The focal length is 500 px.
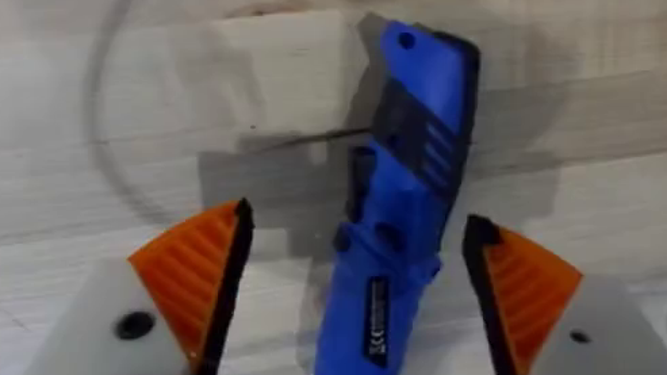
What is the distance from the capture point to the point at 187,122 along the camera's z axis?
0.759 ft

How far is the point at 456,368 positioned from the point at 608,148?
6.12 inches

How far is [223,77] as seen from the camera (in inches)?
8.90

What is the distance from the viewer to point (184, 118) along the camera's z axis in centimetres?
23.1

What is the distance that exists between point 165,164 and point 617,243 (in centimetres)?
24.9

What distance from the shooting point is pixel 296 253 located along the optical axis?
26.1 centimetres

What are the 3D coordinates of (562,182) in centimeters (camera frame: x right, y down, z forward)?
(12.2, -0.3, 26.0)

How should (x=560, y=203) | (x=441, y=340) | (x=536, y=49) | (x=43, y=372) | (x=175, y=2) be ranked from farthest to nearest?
(x=441, y=340) → (x=560, y=203) → (x=536, y=49) → (x=175, y=2) → (x=43, y=372)

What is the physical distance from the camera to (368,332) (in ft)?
0.756

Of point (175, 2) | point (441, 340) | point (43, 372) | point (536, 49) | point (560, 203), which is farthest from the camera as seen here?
point (441, 340)

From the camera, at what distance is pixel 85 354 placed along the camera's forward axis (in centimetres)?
13.6

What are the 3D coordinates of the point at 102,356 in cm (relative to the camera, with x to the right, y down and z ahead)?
(-6.2, 4.6, 13.5)

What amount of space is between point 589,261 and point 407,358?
0.120 m

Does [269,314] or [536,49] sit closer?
[536,49]

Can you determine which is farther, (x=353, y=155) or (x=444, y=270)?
(x=444, y=270)

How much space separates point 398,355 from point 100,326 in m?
0.144

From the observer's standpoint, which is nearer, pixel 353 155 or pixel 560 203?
pixel 353 155

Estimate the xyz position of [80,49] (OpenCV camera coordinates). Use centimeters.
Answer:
(-10.8, -5.9, 21.7)

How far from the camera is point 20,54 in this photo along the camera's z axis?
0.707 ft

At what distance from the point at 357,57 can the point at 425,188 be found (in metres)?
0.068

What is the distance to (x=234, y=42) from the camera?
0.221 m

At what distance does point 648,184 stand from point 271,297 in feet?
0.708

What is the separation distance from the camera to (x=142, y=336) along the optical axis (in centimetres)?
14.0
